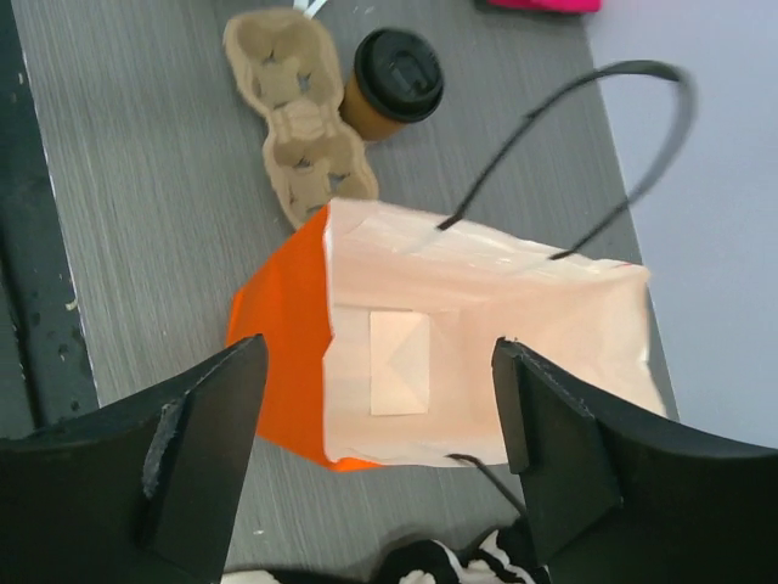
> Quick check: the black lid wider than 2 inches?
yes
